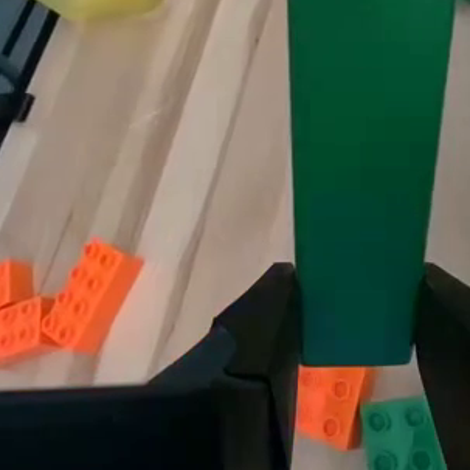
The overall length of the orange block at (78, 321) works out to 6.2 centimeters.
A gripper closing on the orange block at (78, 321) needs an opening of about 3.5 centimeters.
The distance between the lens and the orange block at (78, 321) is 29.4 centimeters.
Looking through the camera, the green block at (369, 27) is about 7.1 centimeters away.
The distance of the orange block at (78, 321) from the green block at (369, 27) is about 28.3 centimeters.
